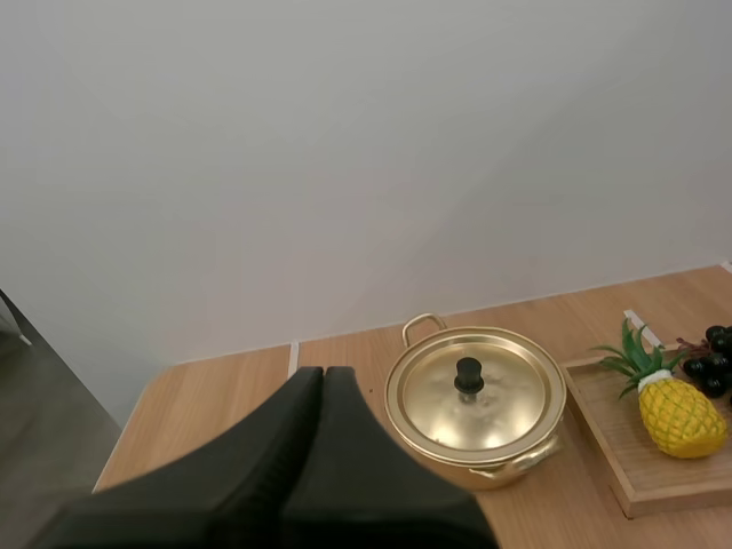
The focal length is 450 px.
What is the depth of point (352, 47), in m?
0.443
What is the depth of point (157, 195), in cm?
51.3
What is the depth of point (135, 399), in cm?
69.1
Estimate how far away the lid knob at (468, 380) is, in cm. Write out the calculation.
Real size ≈ 3.4 cm
Edge pixels: (468, 357), (468, 394)
Size in pixels = 394 − 357 = 37 px
Distance = focal length × real size / size in pixels = 450 × 3.4 / 37 = 41.4 cm
